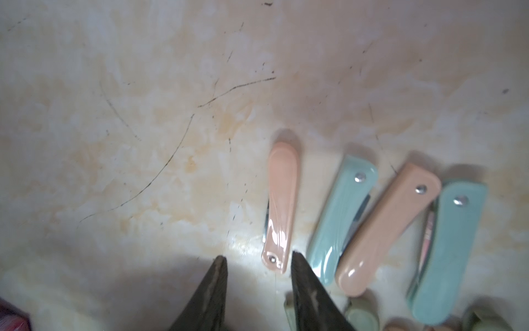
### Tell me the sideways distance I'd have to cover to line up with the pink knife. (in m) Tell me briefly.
Something like 0.016m to the right.

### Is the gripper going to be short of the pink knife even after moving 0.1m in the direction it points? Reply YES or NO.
NO

